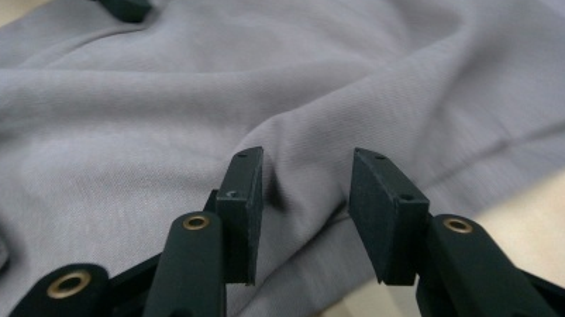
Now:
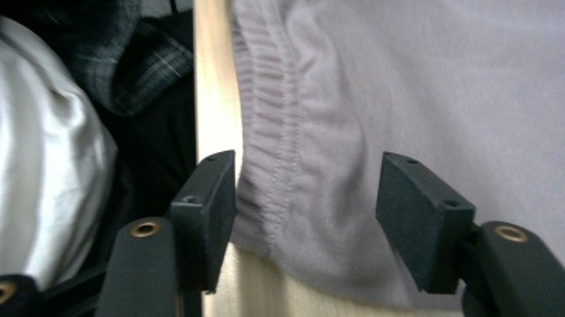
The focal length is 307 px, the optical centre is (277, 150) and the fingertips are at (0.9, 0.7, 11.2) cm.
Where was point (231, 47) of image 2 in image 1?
out of view
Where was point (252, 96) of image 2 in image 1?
out of view
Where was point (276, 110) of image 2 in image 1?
out of view
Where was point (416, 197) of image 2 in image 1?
out of view
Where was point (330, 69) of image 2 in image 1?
out of view
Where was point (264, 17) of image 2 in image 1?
out of view
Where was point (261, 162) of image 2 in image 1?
out of view
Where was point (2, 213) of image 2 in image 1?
out of view
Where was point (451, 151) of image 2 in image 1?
[48, 235]
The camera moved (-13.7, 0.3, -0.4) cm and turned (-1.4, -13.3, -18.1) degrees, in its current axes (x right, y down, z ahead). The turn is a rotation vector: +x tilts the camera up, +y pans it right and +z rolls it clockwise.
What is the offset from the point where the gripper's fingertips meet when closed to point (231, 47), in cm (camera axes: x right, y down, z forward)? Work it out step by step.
Match in image 1: out of view, so can't triangulate
Depth by eye ≈ 16.5 cm
Right of the camera = (x - centre x) * depth / focal length = (231 - 277) * 16.5 / 307 = -2.5 cm
Down from the camera = (y - centre y) * depth / focal length = (47 - 150) * 16.5 / 307 = -5.5 cm
From the fingertips = (right, down, depth) - fingertips = (-2.5, -5.5, 16.5) - (0.9, 0.7, 11.2) = (-3.4, -6.2, 5.3) cm
Would the fingertips close on that exact spot? no
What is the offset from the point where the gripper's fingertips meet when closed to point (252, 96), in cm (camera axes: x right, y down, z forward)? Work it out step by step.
Match in image 1: out of view, so can't triangulate
Depth by eye ≈ 12.8 cm
Right of the camera = (x - centre x) * depth / focal length = (252 - 277) * 12.8 / 307 = -1.0 cm
Down from the camera = (y - centre y) * depth / focal length = (96 - 150) * 12.8 / 307 = -2.3 cm
From the fingertips = (right, down, depth) - fingertips = (-1.0, -2.3, 12.8) - (0.9, 0.7, 11.2) = (-1.9, -3.0, 1.6) cm
Would the fingertips close on that exact spot? no
